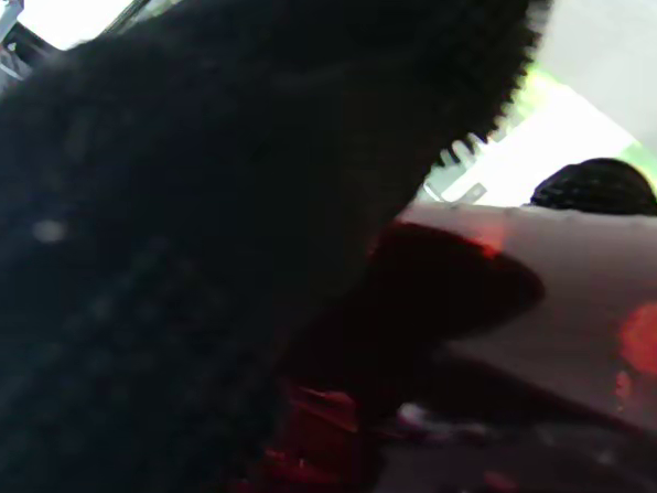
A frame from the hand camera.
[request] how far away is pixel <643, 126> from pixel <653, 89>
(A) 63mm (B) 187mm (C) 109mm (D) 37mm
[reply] (A) 63mm
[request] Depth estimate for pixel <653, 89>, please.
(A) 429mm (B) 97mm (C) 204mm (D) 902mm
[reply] (A) 429mm
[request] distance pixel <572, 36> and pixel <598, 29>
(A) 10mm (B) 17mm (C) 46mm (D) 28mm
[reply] (C) 46mm
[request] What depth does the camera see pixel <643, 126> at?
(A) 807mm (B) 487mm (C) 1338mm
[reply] (B) 487mm
